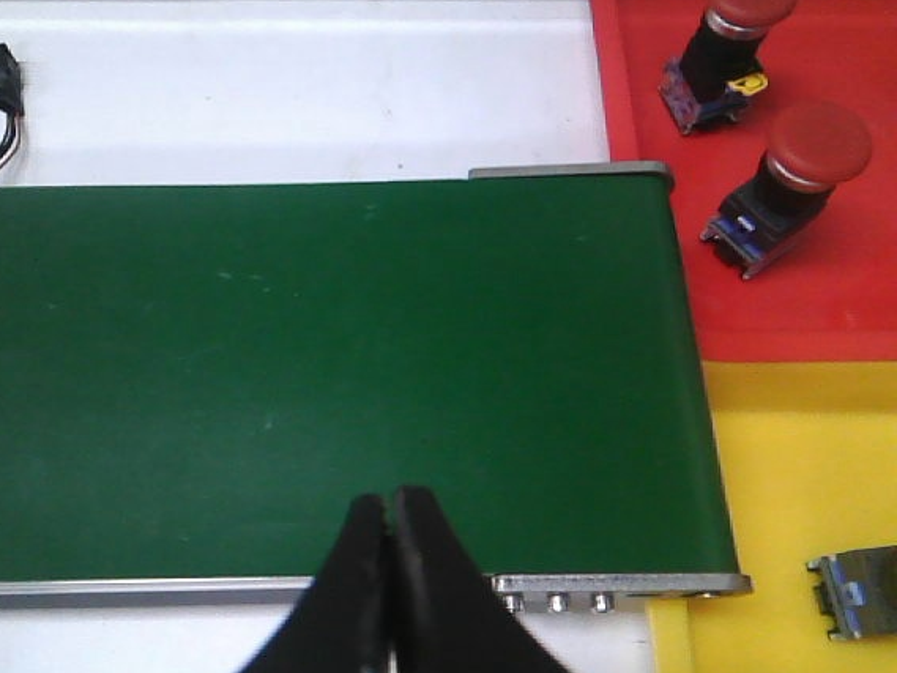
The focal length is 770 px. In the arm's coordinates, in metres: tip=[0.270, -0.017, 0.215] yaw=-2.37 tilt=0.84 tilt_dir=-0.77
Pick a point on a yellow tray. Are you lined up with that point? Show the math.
Yellow tray: pixel (748, 665)
Going straight down, the gripper lands at: (425, 650)
Offset right in the picture ≈ 0.118 m
Offset up in the picture ≈ 0.000 m
Picture right, in the arm's axes = (cos(yaw), sin(yaw)) = (cos(-2.37), sin(-2.37)) = (-0.717, -0.697)
Picture up, in the arm's axes = (-sin(yaw), cos(yaw)) = (0.697, -0.717)
Move = offset right * picture right + offset up * picture up = 0.118 * (-0.717, -0.697) + 0.000 * (0.697, -0.717) = (-0.085, -0.082) m
New position = tip + move = (0.270, -0.017) + (-0.085, -0.082) = (0.185, -0.099) m
Distance to move = sqrt((-0.085)^2 + (-0.082)^2) = 0.118 m
Lined up (within 0.02 m)? 0.118 >= 0.02, so no
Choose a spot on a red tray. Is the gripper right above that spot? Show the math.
Red tray: pixel (822, 303)
Going straight down, the gripper lands at: (425, 650)
Offset right in the picture ≈ 0.183 m
Offset up in the picture ≈ 0.150 m
Picture right, in the arm's axes = (cos(yaw), sin(yaw)) = (cos(-2.37), sin(-2.37)) = (-0.717, -0.697)
Picture up, in the arm's axes = (-sin(yaw), cos(yaw)) = (0.697, -0.717)
Move = offset right * picture right + offset up * picture up = 0.183 * (-0.717, -0.697) + 0.150 * (0.697, -0.717) = (-0.027, -0.235) m
New position = tip + move = (0.270, -0.017) + (-0.027, -0.235) = (0.243, -0.252) m
Distance to move = sqrt((-0.027)^2 + (-0.235)^2) = 0.237 m
Lined up (within 0.02 m)? 0.237 >= 0.02, so no
